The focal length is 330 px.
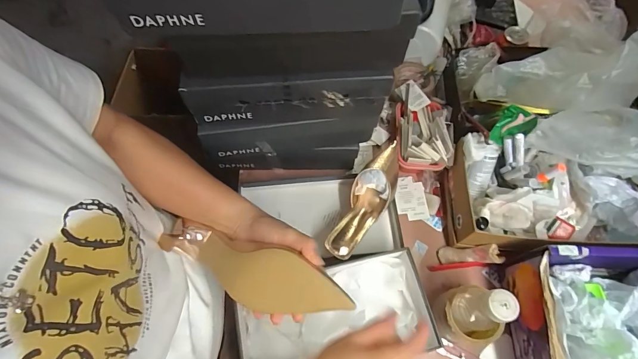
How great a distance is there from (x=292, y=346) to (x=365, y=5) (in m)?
0.52

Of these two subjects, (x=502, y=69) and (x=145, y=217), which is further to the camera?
(x=502, y=69)

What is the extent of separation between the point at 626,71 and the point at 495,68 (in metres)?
0.19

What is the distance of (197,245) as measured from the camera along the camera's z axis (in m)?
0.44

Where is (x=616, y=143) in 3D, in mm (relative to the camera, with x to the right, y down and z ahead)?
(488, -59, 548)

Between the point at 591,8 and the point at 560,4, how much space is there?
2.29 inches

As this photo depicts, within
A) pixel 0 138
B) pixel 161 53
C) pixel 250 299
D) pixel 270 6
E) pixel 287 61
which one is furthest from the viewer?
pixel 161 53

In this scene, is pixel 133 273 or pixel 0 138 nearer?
pixel 0 138

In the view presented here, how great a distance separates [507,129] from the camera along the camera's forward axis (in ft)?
1.92

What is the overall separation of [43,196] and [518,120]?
64.4 cm

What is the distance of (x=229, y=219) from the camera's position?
16.42 inches

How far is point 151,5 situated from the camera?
0.33m

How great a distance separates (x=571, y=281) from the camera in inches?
20.17

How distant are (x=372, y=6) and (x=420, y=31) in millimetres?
424

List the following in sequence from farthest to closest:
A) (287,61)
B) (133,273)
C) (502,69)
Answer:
(502,69) → (287,61) → (133,273)

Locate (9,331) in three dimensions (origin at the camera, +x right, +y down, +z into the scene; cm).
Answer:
(-17.5, 8.6, 18.9)

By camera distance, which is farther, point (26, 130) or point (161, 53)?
point (161, 53)

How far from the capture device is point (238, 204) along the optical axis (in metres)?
0.42

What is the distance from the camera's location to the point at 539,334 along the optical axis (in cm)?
49.1

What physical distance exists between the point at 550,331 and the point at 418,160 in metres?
0.33

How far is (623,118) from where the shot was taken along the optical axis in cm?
56.1

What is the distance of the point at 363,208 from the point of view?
631 millimetres

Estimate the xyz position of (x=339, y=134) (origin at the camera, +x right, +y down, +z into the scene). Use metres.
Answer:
(0.036, -0.079, 0.590)
